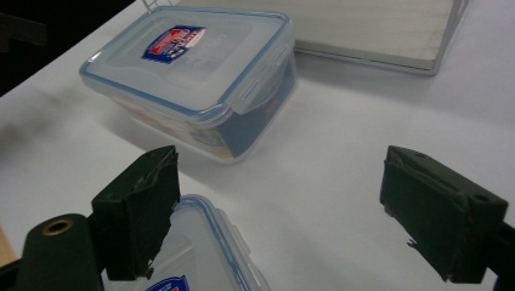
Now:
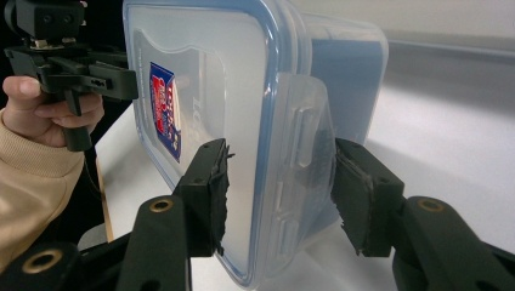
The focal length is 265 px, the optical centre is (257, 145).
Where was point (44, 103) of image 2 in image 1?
out of view
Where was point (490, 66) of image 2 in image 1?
[322, 62]
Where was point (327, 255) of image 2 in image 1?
[229, 171]
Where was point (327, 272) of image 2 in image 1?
[230, 181]
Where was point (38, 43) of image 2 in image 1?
out of view
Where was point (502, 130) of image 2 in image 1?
[326, 92]
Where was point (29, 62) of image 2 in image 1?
out of view
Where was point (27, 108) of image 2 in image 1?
out of view
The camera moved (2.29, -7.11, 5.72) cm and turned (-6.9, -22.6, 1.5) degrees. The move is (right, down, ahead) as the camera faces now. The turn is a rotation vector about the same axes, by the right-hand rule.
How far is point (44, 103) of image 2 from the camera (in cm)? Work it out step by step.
In image 1: out of view, so can't triangulate
Depth: about 25.1 cm
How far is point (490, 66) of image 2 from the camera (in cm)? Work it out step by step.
In image 1: (322, 62)
Lens distortion: small
Corrected for the turn = (322, 62) rotated by (6.9, 22.6, -1.5) degrees = (457, -1)
Parallax in y = -1 - 66 = -67 px
Pixels from centre = -1 - 145 = -146 px
Depth = (focal length * move down - pixels from centre * move ahead) / parallax = (265 * (-7.11) - (-146) * 5.72) / (-67) = (-1884.15 - (-835.12)) / (-67) = -1049.03 / (-67) = 15.7 cm
